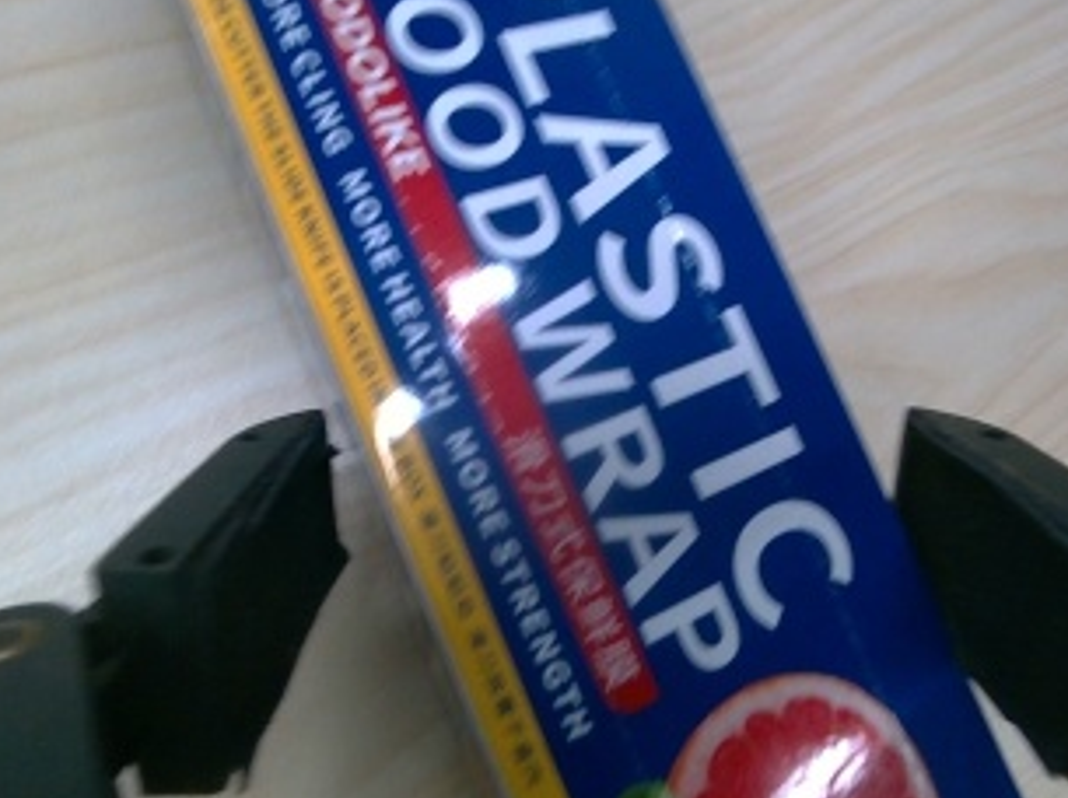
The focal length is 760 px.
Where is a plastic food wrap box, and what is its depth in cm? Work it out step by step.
Location: (681, 607)
Edges: (385, 500), (799, 318)
Size in pixels = √((799 - 385)² + (500 - 318)²) = 452 px
True size ≈ 5.3 cm
Distance = focal length × true size / size in pixels = 760 × 5.3 / 452 = 8.9 cm
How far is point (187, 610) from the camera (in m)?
0.06
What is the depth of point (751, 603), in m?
0.09
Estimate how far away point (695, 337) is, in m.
0.09
